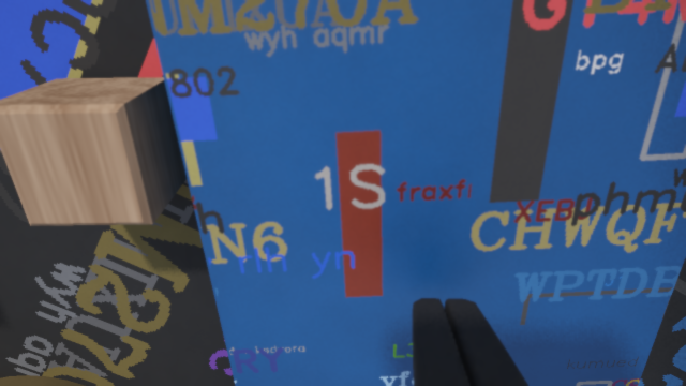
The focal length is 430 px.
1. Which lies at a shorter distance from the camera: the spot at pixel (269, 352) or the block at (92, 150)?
block at (92, 150)
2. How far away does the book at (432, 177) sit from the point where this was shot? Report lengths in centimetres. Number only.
9.6
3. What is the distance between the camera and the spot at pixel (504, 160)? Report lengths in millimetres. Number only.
94
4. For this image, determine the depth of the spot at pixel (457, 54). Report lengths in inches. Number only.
3.3
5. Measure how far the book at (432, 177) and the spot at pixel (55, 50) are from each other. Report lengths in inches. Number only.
3.8
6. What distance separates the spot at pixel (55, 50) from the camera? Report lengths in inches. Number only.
4.2
